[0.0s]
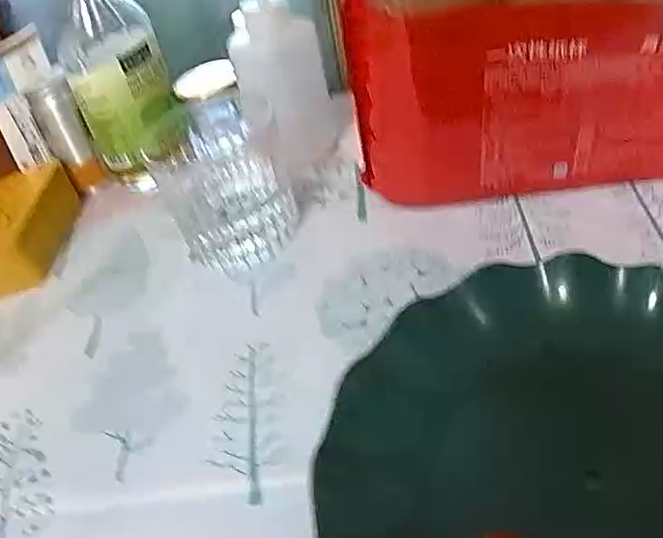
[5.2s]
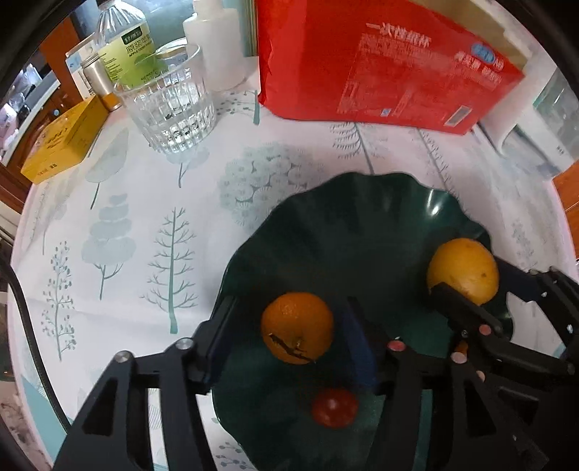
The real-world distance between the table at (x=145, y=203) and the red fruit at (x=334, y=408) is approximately 0.209 m.
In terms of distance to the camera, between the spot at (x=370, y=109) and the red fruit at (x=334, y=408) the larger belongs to the spot at (x=370, y=109).
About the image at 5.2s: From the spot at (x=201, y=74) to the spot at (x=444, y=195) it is 0.229 m.
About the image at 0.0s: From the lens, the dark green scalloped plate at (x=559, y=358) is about 0.271 m away.
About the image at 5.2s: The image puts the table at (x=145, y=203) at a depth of 0.164 m.
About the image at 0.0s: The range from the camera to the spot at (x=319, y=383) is 0.301 m.
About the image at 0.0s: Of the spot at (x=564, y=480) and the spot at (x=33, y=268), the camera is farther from the spot at (x=33, y=268).
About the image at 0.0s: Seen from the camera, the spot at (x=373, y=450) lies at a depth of 0.248 m.
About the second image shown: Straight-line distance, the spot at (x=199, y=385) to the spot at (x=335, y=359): 0.092 m.
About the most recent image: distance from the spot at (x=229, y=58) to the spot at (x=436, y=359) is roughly 0.301 m
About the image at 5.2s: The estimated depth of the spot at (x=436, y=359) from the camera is 0.066 m.
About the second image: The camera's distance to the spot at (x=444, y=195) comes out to 0.142 m.
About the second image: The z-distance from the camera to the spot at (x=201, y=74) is 0.141 m.
